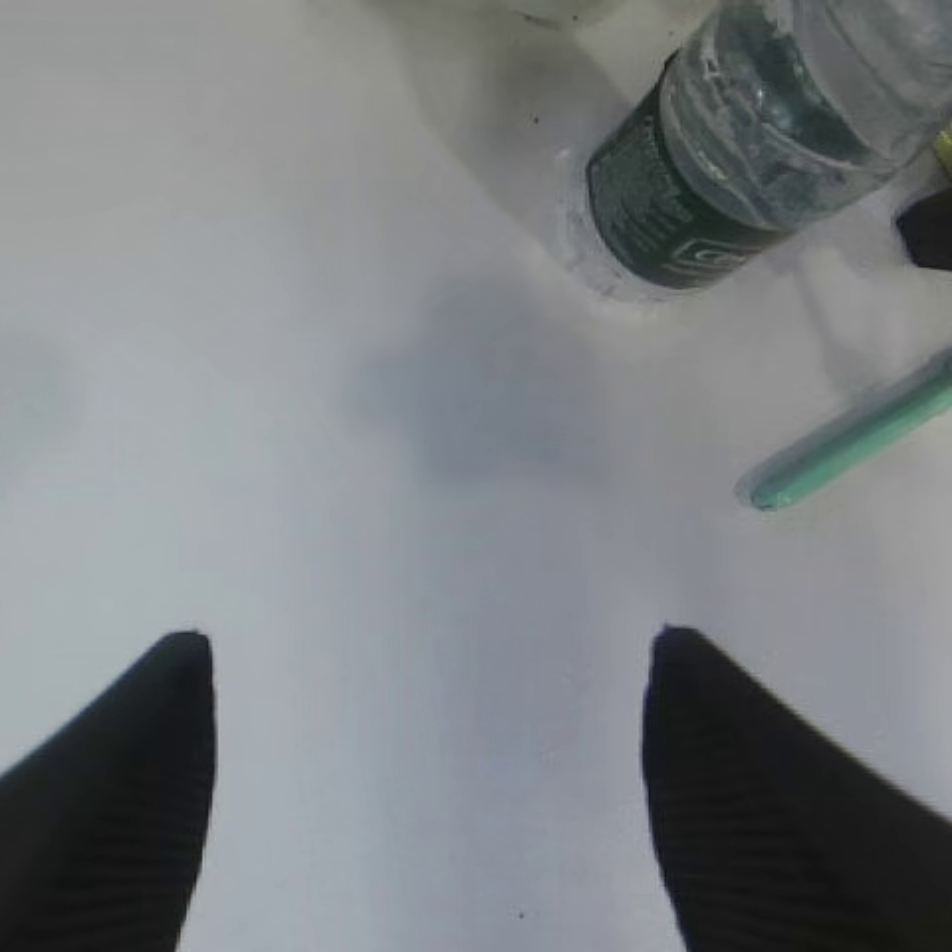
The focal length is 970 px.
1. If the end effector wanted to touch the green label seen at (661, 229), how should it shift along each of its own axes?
You'd move 6.7 cm right, 3.0 cm up and 17.9 cm forward.
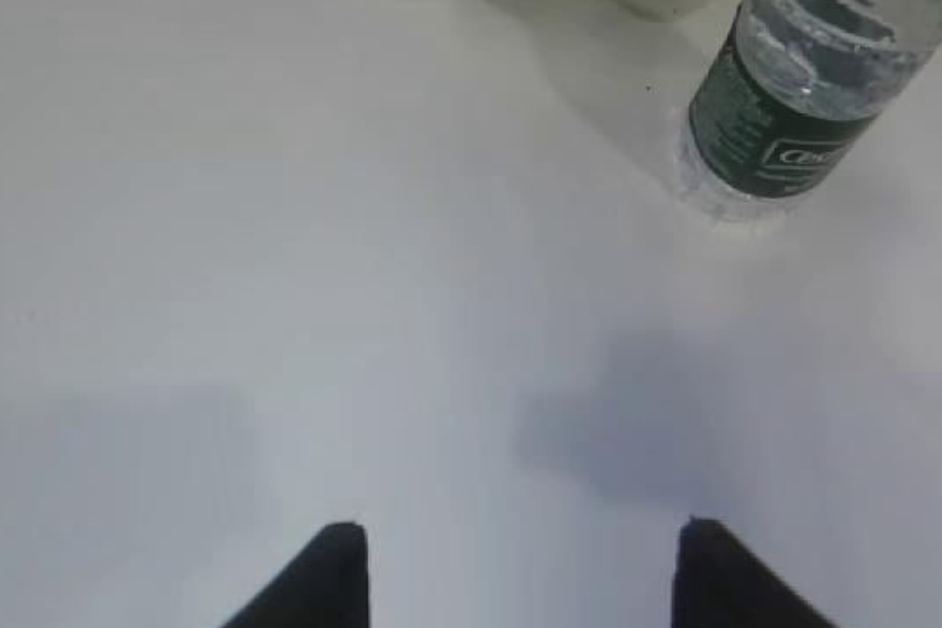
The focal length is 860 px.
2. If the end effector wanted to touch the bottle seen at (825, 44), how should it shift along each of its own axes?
You'd move 9.1 cm right, 6.8 cm up and 17.2 cm forward.
